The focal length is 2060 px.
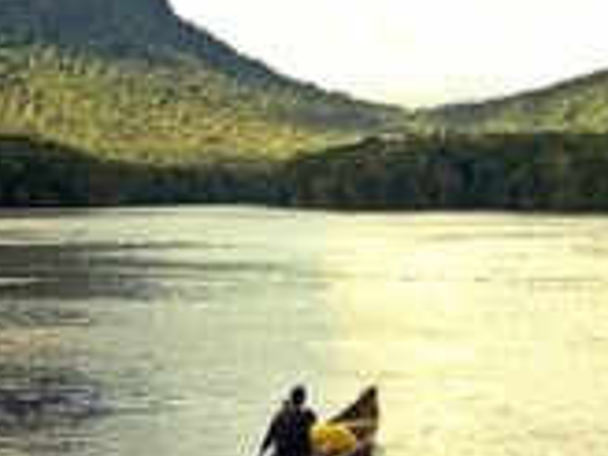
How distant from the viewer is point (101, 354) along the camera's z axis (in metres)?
61.8

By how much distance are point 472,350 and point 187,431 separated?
21909 millimetres

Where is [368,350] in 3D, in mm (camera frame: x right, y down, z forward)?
(2056, 3848, 64810)

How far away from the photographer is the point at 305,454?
35843 millimetres

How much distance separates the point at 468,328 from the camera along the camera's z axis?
72921 millimetres

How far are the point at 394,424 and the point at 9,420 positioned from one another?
8383 millimetres

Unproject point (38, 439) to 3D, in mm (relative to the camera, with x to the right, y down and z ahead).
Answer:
(-5336, 4267, 42031)

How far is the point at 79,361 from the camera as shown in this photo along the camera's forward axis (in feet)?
195

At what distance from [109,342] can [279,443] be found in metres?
30.6

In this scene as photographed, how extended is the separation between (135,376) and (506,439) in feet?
50.5

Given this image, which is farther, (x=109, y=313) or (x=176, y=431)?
(x=109, y=313)

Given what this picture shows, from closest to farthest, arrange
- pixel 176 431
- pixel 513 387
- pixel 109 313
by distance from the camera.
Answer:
pixel 176 431 < pixel 513 387 < pixel 109 313

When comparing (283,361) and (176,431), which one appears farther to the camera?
(283,361)

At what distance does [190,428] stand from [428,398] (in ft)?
28.0

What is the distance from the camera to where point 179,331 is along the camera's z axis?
231ft

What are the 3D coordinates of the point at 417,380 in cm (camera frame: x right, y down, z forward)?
(304, 408, 5518)

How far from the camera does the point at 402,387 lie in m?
53.5

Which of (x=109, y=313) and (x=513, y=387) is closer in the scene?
(x=513, y=387)

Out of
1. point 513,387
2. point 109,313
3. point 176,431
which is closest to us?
point 176,431

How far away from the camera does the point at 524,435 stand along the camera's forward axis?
43.1 m

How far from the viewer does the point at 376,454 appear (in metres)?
40.4

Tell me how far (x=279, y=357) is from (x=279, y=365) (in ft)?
8.12

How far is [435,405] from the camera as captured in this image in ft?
161
